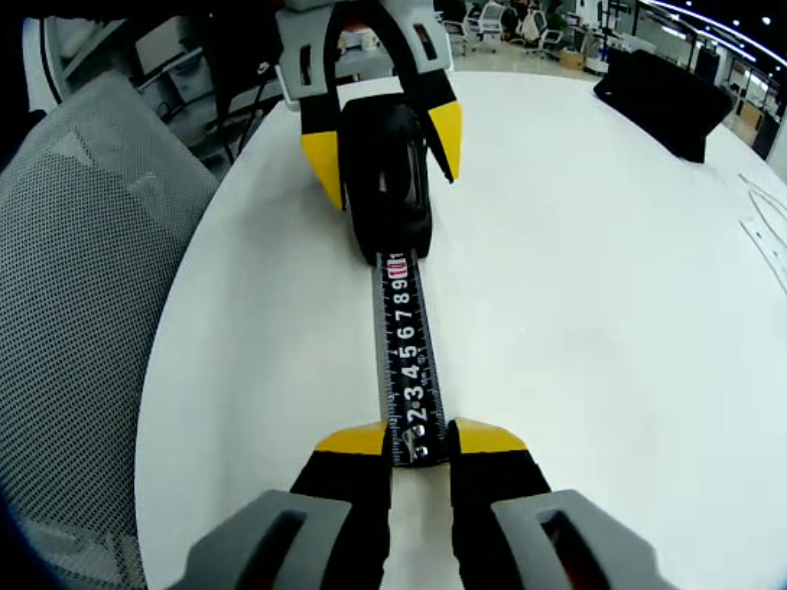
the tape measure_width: 25 mm.
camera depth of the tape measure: 119 mm.
